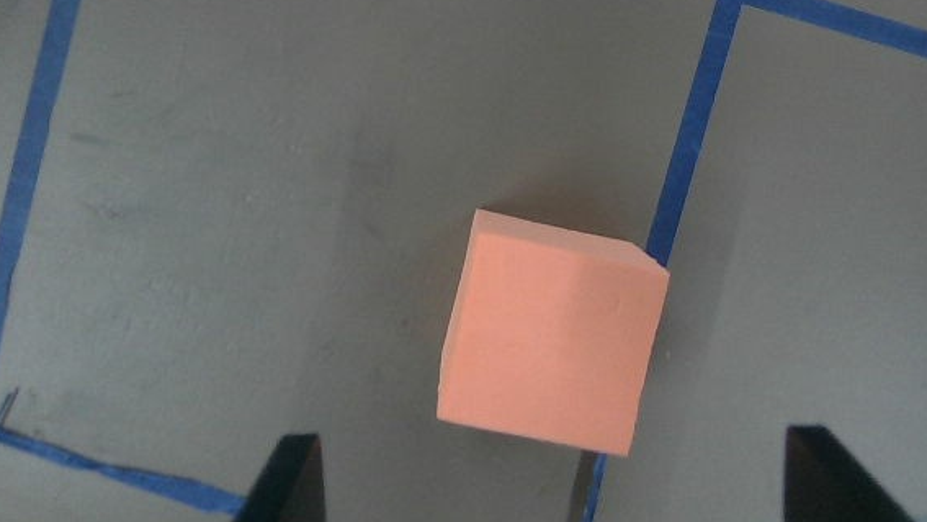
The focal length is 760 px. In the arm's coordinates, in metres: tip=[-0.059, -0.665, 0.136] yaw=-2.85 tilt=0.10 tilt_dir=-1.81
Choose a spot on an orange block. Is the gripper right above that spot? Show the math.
Orange block: pixel (559, 306)
Spot straight below the gripper: (521, 360)
Gap right in the picture: about 0.012 m
Gap up in the picture: about 0.016 m
Picture right, in the arm's axes = (cos(yaw), sin(yaw)) = (cos(-2.85), sin(-2.85)) = (-0.958, -0.287)
Picture up, in the arm's axes = (-sin(yaw), cos(yaw)) = (0.287, -0.958)
Move = gap right * picture right + gap up * picture up = 0.012 * (-0.958, -0.287) + 0.016 * (0.287, -0.958) = (-0.007, -0.019) m
Goal = tip + move = (-0.059, -0.665) + (-0.007, -0.019) = (-0.066, -0.684) m
Distance to move = sqrt((-0.007)^2 + (-0.019)^2) = 0.02025 m
Lined up (within 0.02 m)? 0.02025 >= 0.02, so no
